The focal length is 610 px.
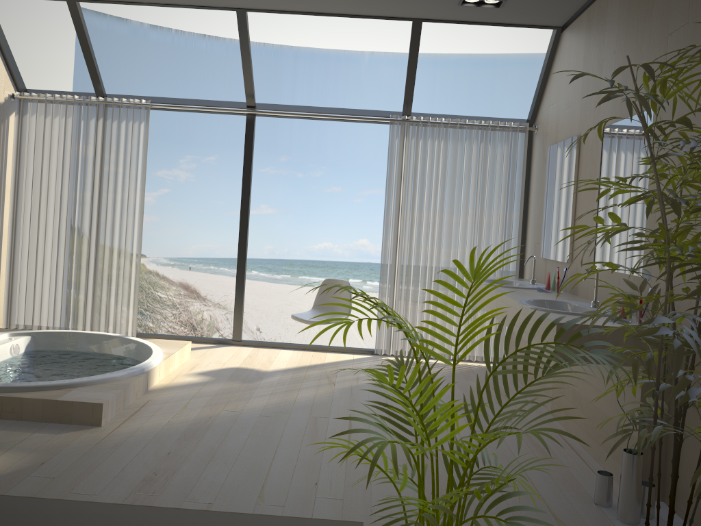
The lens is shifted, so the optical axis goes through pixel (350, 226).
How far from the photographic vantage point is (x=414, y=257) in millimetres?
5265

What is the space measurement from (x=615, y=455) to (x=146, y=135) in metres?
4.30

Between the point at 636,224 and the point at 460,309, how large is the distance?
87.9 inches

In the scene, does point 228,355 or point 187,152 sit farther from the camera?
point 187,152

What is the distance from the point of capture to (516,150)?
5.19 m

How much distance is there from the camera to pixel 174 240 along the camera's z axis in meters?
14.9

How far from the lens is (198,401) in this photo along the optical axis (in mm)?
3728

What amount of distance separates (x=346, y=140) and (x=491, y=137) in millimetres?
10559

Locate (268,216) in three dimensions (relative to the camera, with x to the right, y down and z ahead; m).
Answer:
(-2.10, -0.25, 15.54)

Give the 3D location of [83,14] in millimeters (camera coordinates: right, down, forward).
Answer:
(-5983, -4768, 13598)

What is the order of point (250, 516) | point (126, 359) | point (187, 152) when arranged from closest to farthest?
point (250, 516) < point (126, 359) < point (187, 152)

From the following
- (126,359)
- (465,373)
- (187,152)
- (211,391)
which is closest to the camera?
(211,391)

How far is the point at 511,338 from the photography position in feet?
16.6

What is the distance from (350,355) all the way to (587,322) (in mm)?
2815

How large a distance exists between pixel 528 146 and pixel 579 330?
9.41 feet

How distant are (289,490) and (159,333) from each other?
43.0 feet

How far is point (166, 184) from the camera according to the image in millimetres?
14793

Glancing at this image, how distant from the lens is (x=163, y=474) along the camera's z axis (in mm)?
2675

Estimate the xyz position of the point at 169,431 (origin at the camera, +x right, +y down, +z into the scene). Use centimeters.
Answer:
(-95, 108, 320)

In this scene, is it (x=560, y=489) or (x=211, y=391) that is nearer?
(x=560, y=489)

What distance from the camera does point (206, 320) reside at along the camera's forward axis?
15263mm

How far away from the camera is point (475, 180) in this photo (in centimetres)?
521

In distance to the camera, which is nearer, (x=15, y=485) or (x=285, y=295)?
(x=15, y=485)
